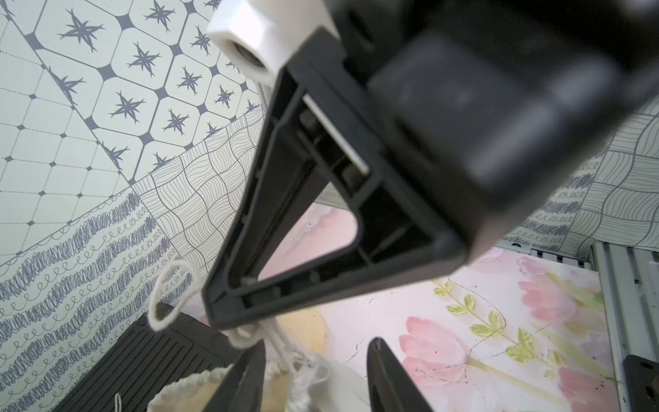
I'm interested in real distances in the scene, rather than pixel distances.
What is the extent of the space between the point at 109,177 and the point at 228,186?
0.836 ft

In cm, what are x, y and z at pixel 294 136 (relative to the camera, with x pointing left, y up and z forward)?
(1.1, 1.9, 7.6)

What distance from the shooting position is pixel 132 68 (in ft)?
1.445

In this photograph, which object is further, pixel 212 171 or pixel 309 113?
pixel 212 171

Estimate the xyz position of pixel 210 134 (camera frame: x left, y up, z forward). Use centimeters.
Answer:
(28.1, 15.6, 59.0)

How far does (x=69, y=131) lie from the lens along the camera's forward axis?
38.1 centimetres

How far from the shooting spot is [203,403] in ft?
0.411

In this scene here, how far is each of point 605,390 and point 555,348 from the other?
0.191 feet

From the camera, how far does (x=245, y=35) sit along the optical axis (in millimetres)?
96

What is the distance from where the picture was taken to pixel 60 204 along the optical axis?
0.386 metres

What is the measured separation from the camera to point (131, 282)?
49.7 cm

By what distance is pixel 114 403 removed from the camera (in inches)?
14.08

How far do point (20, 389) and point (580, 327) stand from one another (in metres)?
0.883

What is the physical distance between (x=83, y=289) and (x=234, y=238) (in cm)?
54.6

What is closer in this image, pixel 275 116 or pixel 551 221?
pixel 275 116

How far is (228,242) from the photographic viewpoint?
86 mm

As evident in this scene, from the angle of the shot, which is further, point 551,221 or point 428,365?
point 551,221

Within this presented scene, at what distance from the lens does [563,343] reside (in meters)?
0.402

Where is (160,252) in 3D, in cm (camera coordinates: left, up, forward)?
(36.4, -9.3, 53.5)

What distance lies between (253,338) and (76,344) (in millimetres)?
578

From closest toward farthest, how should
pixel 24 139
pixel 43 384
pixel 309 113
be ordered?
pixel 309 113 < pixel 24 139 < pixel 43 384

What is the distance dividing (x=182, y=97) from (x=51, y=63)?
19.6 centimetres

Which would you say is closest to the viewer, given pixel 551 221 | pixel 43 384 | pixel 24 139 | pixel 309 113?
pixel 309 113
